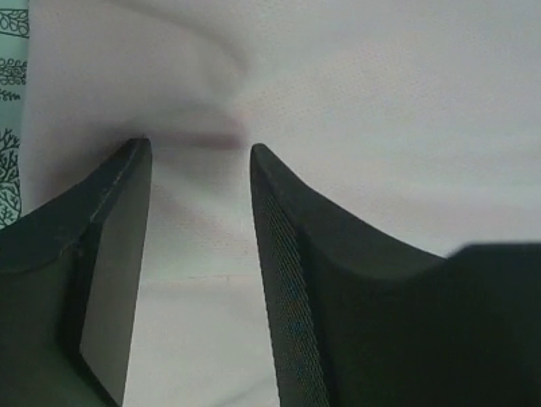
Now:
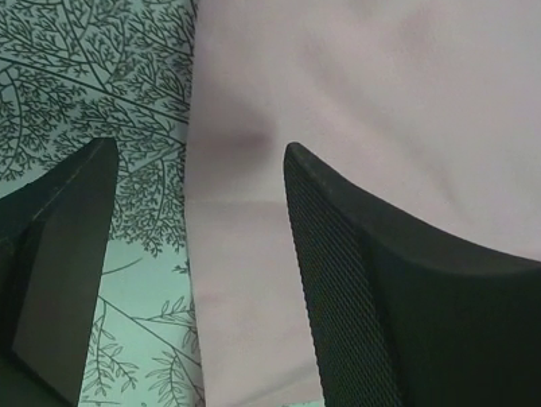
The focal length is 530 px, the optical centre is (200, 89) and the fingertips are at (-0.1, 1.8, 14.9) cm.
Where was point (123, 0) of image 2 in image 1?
[15, 167]
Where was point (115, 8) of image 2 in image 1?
[8, 175]
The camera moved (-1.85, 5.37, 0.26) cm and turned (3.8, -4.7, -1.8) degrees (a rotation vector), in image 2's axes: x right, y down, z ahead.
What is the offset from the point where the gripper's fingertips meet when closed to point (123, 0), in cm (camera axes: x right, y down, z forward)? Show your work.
Same point in image 1: (15, 167)
Lens distortion: small
Corrected for the turn = (15, 167) rotated by (-3.8, 4.7, 1.8) degrees = (58, 196)
Parallax in y = 196 - 0 = 196 px
Pixels from centre = 196 - 89 = 107 px
Depth = (focal length · move down - pixels from centre · move ahead) / parallax = (530 · 5.37 - 107 · 0.26) / 196 = (2846.1 - 27.82) / 196 = 2818.28 / 196 = 14.4 cm
Right of the camera = (x - centre x) · depth / focal length = (123 - 200) · 14.4 / 530 = -2.1 cm
Down from the camera = (y - centre y) · depth / focal length = (0 - 89) · 14.4 / 530 = -2.4 cm
Offset = (right, down, depth) - fingertips = (-2.1, -2.4, 14.4) - (-0.1, 1.8, 14.9) = (-2.0, -4.2, -0.5) cm
Between the fingers? no
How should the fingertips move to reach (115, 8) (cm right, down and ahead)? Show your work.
Same point in image 1: (8, 175)
Lens distortion: small
Corrected for the turn = (8, 175) rotated by (-3.8, 4.7, 1.8) degrees = (51, 203)
Parallax in y = 203 - 8 = 195 px
Pixels from centre = 203 - 89 = 114 px
Depth = (focal length · move down - pixels from centre · move ahead) / parallax = (530 · 5.37 - 114 · 0.26) / 195 = (2846.1 - 29.64) / 195 = 2816.46 / 195 = 14.4 cm
Right of the camera = (x - centre x) · depth / focal length = (115 - 200) · 14.4 / 530 = -2.3 cm
Down from the camera = (y - centre y) · depth / focal length = (8 - 89) · 14.4 / 530 = -2.2 cm
Offset = (right, down, depth) - fingertips = (-2.3, -2.2, 14.4) - (-0.1, 1.8, 14.9) = (-2.2, -4.0, -0.5) cm
Between the fingers? no
